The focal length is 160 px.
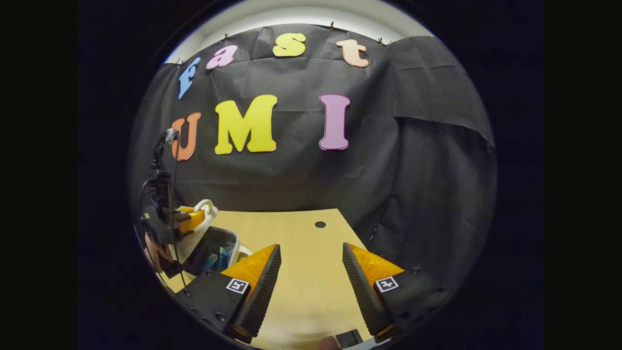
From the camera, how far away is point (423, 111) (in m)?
0.630

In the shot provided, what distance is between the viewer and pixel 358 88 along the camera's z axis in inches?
27.44

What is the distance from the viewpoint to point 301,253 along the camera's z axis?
57.5 cm

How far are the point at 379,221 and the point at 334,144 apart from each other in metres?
0.718

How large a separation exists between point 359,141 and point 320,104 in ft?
1.050

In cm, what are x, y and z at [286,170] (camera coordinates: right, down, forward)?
(-10.6, -11.6, 81.7)

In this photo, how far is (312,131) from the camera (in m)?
0.756

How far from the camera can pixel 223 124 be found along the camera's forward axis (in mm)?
720

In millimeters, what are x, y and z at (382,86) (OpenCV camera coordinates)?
(485, -760, 741)

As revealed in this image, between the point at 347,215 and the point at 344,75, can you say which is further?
the point at 347,215

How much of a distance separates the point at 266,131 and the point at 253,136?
0.071m

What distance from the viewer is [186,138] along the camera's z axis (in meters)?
0.699

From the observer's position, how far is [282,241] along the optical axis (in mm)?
646

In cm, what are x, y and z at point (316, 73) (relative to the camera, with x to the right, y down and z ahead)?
(5.2, -72.9, 65.6)

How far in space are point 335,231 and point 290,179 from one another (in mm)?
384

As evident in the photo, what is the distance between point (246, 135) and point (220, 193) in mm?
408

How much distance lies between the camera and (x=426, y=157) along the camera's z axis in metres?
0.719

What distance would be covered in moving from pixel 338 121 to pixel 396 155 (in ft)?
1.531

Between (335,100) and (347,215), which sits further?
(347,215)

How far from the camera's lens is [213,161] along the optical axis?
2.531 feet
